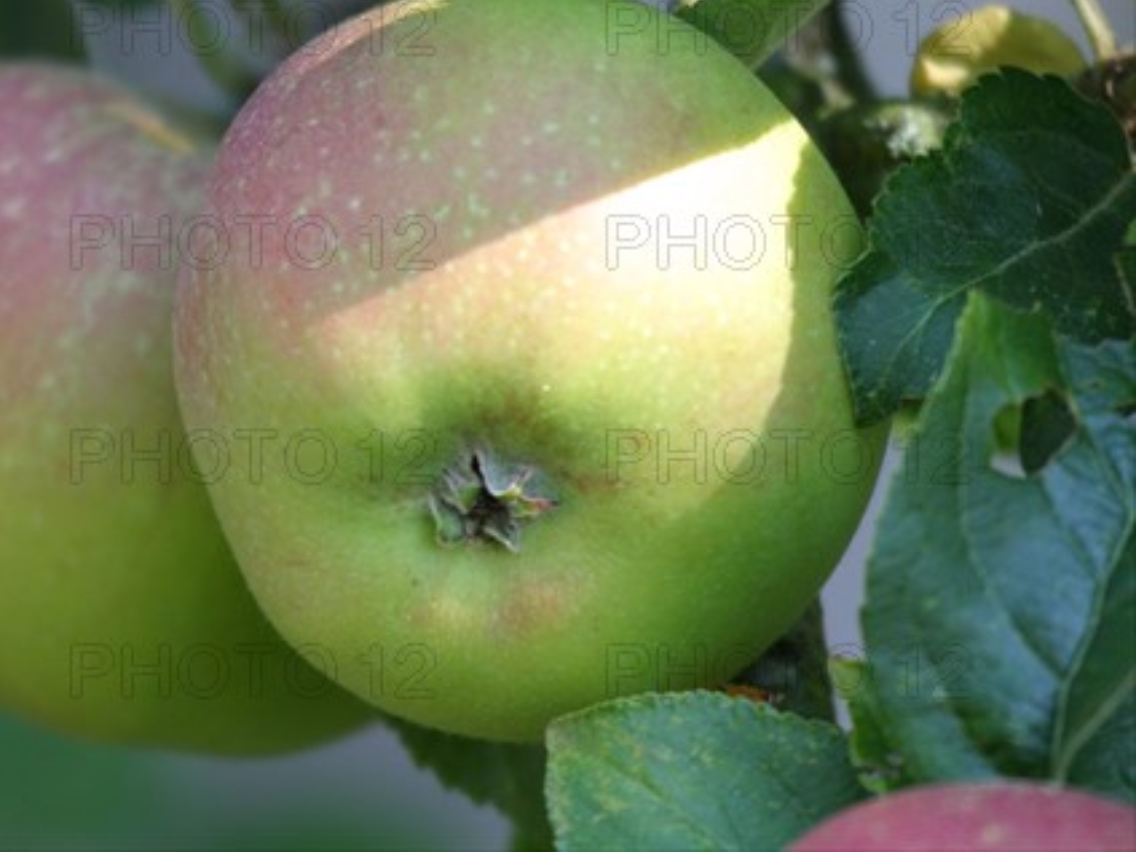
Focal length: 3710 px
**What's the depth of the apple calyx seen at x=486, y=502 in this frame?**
376 millimeters.

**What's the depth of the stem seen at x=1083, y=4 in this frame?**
408 millimeters.

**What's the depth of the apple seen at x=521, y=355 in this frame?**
363 millimeters.

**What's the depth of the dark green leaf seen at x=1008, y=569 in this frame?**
348 millimeters.

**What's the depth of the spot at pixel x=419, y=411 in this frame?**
366 millimeters.

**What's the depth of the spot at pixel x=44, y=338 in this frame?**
440 millimeters.

